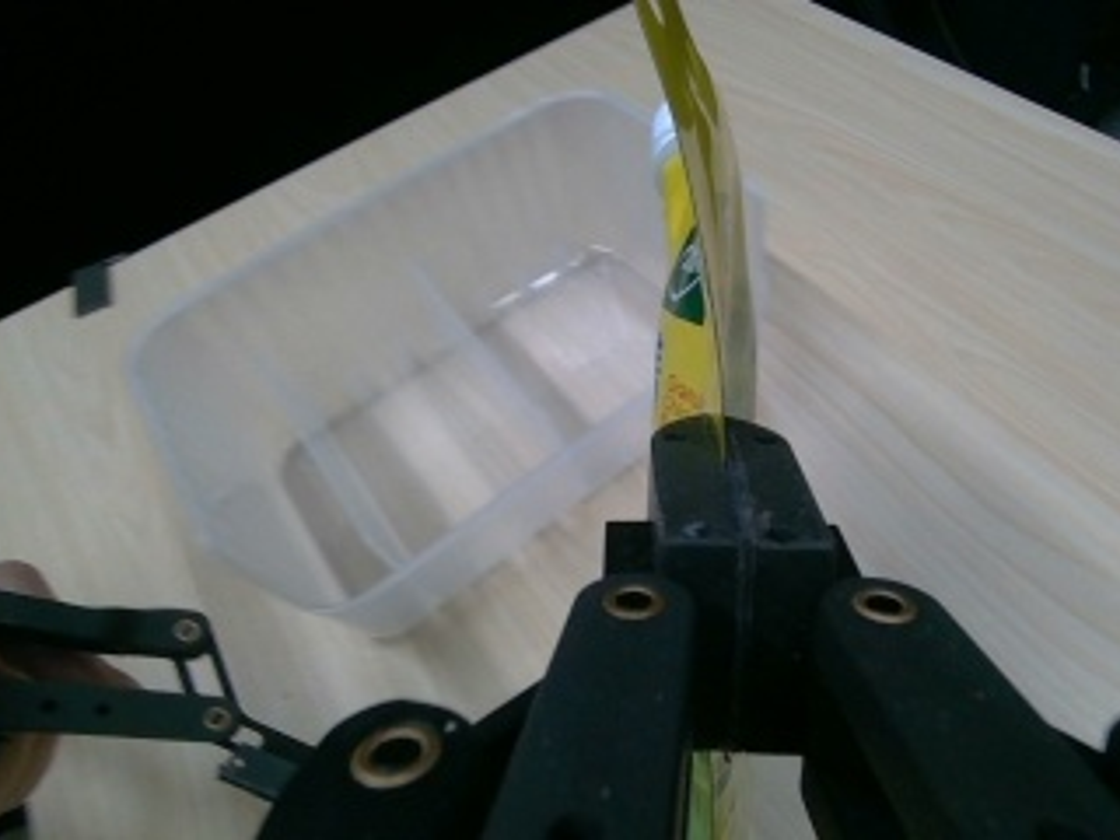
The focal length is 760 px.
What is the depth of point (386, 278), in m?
0.357
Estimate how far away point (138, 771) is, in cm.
29.3
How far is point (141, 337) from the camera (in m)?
0.299
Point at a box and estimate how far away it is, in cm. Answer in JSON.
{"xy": [393, 386], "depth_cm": 38.5}
